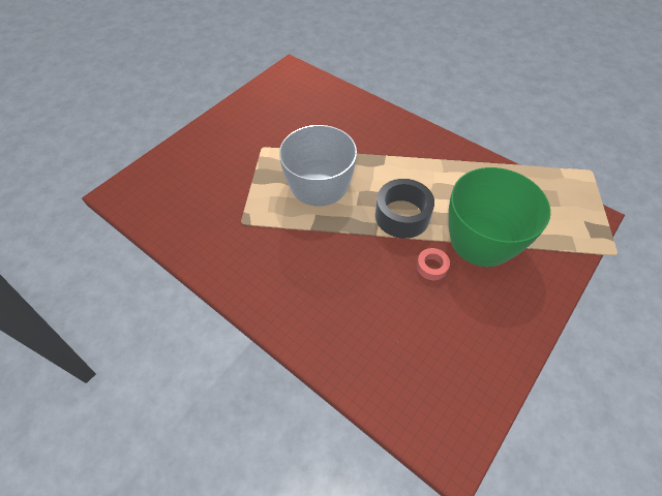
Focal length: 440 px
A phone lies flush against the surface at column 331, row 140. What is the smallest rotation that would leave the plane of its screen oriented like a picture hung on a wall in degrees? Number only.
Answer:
6
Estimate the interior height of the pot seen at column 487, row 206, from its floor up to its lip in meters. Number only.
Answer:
0.11
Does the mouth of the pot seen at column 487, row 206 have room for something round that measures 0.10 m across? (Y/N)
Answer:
Y
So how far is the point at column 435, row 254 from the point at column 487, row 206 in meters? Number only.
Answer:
0.15
